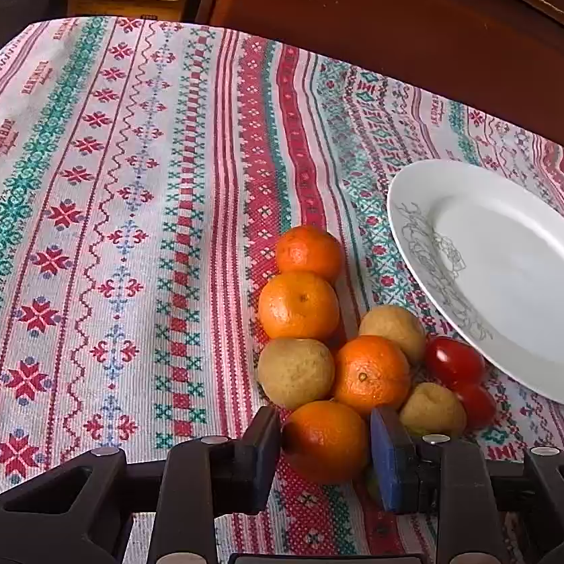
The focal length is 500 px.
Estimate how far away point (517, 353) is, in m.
0.25
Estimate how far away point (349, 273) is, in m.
0.25
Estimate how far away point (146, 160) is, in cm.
24.9
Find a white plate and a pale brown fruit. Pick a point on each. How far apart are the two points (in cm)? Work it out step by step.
White plate: pixel (521, 284), depth ≈ 30.2 cm
Pale brown fruit: pixel (296, 369), depth ≈ 17.4 cm
Offset in the image plane ≈ 13.6 cm
Depth offset = 30.2 - 17.4 = 12.8 cm
Distance = sqrt(offset in the image plane^2 + depth offset^2) = sqrt(13.6^2 + 12.8^2) = 18.7 cm
